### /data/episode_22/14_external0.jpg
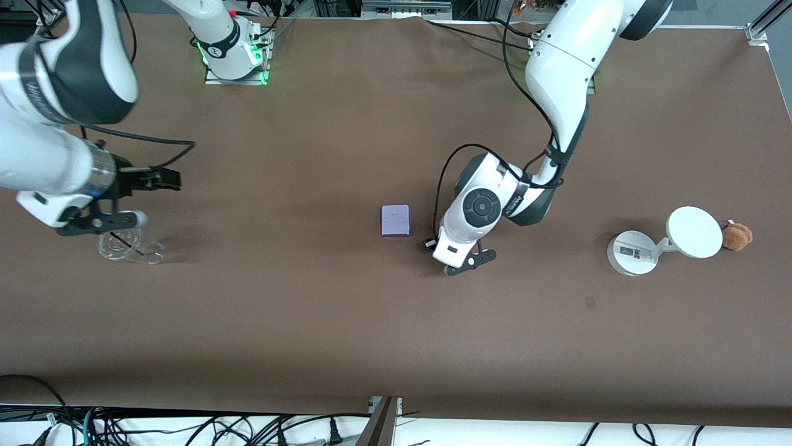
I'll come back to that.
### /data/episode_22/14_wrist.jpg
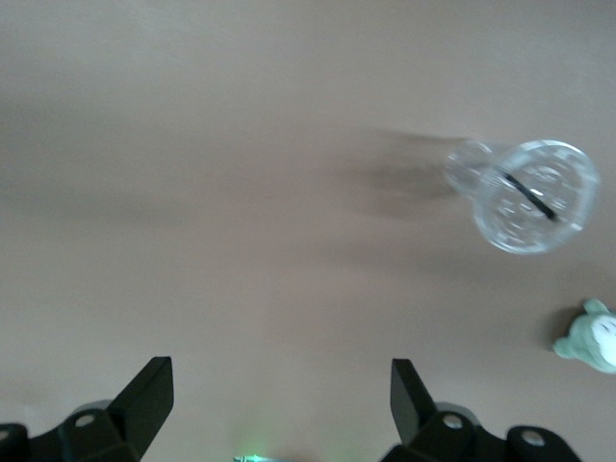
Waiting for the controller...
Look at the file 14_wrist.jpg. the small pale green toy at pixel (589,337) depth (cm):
48
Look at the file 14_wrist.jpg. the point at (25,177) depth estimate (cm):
45
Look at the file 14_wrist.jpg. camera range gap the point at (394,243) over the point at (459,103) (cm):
7
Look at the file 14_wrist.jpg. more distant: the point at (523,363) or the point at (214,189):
point at (523,363)
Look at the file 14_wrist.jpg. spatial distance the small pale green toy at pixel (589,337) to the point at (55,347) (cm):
75
